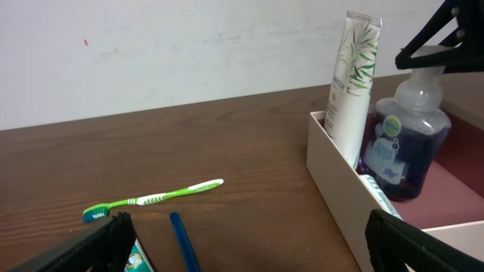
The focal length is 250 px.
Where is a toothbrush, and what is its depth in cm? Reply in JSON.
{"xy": [98, 211], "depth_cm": 31.5}
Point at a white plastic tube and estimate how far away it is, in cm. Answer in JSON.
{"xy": [349, 101], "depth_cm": 25.7}
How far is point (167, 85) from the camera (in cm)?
57.7
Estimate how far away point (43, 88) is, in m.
0.533
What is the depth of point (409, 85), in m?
0.253
